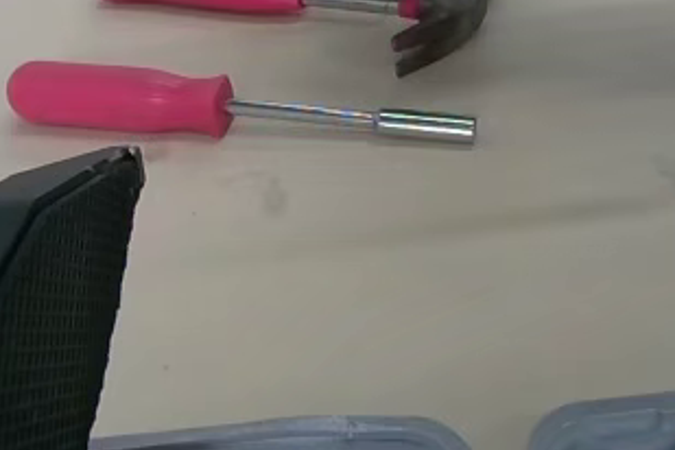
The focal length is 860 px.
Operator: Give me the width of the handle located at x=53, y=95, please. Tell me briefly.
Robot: 0.022 m wide.
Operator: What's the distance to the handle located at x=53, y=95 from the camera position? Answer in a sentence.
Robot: That's 0.317 m.
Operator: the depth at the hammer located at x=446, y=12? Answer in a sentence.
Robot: That's 0.327 m.
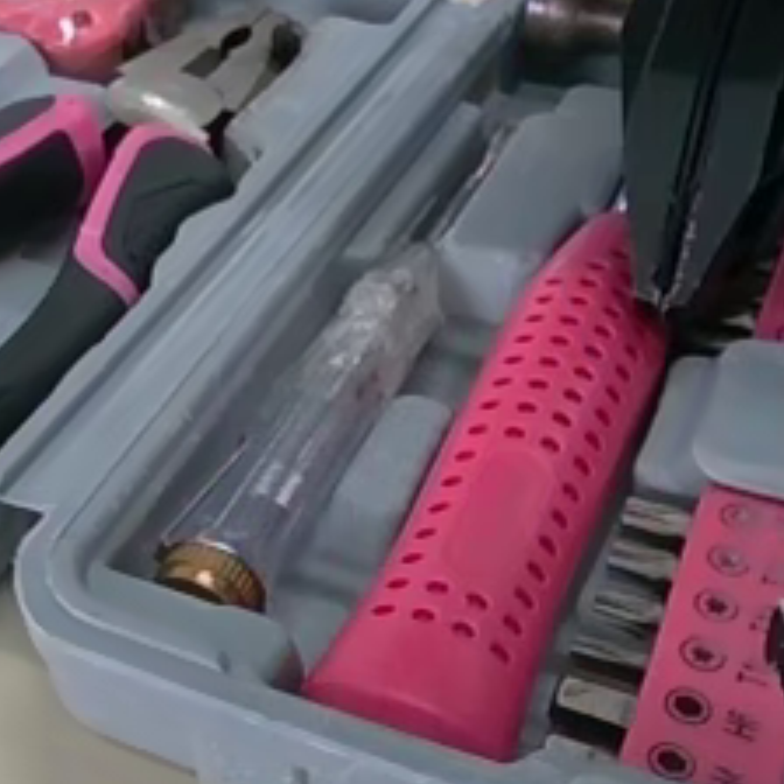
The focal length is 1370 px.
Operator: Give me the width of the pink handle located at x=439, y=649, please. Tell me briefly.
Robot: 0.021 m wide.
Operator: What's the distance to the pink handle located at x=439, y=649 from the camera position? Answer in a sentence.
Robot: That's 0.148 m.
